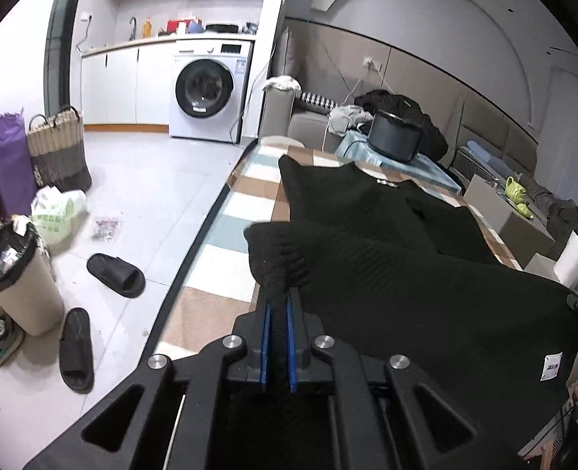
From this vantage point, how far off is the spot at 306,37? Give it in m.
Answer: approx. 1.93 metres
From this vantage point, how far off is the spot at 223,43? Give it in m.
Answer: approx. 1.53 metres
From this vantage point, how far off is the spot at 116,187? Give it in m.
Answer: approx. 1.27 metres
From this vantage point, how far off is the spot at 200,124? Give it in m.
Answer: approx. 2.00 metres
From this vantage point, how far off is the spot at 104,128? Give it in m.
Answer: approx. 2.03 metres
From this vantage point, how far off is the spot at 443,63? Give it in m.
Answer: approx. 1.98 metres
